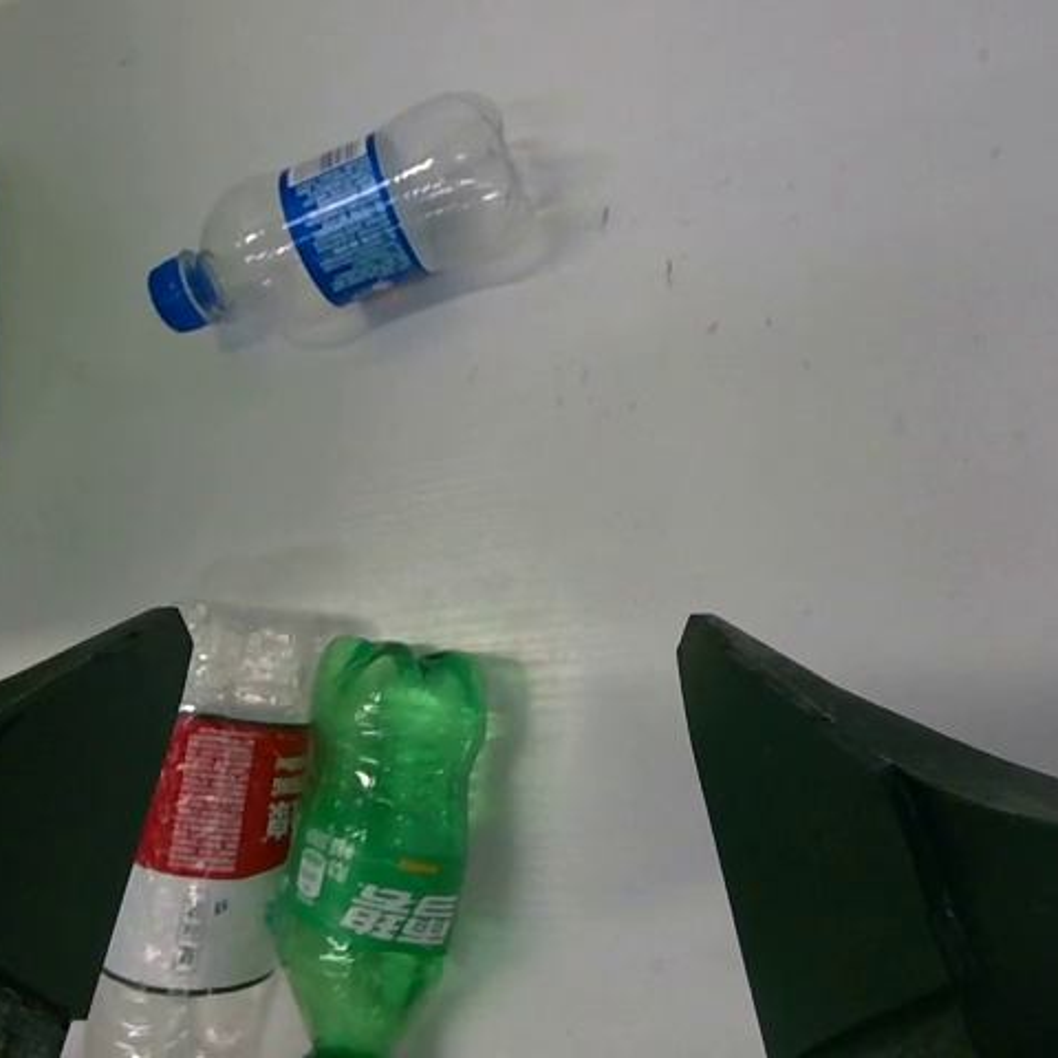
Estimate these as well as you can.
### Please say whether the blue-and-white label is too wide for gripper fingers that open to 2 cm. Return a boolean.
true

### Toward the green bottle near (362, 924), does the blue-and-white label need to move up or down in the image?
down

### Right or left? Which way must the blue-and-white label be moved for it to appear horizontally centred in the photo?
right

